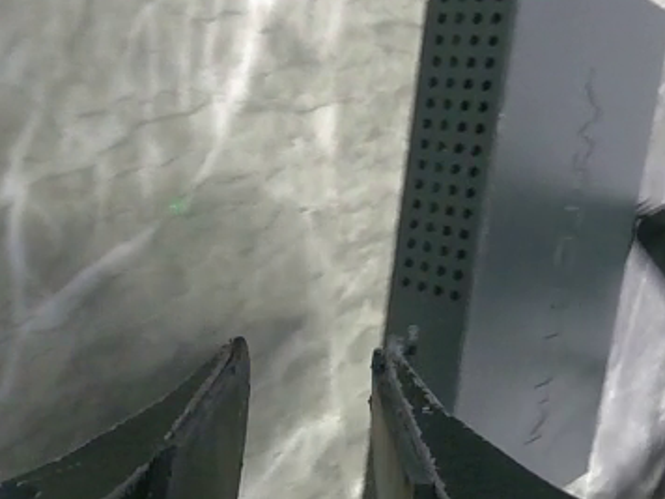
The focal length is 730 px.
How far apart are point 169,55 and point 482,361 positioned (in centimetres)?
10.7

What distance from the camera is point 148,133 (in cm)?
13.0

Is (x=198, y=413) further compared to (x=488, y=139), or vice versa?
(x=488, y=139)

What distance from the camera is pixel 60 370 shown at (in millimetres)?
125

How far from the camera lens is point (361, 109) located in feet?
0.56

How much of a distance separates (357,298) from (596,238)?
0.273 feet

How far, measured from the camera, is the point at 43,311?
0.397 ft

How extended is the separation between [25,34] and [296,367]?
92mm

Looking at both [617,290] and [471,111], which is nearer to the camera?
[471,111]

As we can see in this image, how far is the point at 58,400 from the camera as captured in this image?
12.6 cm

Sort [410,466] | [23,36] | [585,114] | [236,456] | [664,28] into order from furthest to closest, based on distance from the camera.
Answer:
[664,28] → [585,114] → [236,456] → [23,36] → [410,466]

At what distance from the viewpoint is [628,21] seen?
0.21 meters

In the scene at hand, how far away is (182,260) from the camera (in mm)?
140

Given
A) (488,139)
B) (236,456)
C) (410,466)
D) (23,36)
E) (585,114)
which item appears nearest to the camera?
(410,466)

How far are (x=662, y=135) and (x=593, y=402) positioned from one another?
139mm

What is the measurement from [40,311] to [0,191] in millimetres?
21

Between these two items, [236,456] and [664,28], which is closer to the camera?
[236,456]

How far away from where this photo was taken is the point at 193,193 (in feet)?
0.46

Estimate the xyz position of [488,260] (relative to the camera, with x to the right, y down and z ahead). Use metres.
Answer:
(0.038, 0.003, 0.177)

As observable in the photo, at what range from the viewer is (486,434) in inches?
7.55

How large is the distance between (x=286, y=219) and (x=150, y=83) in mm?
44

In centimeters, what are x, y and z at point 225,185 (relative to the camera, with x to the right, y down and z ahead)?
(-2.1, -1.2, 14.5)

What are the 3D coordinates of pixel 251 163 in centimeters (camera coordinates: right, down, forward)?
(-1.6, -1.7, 14.9)
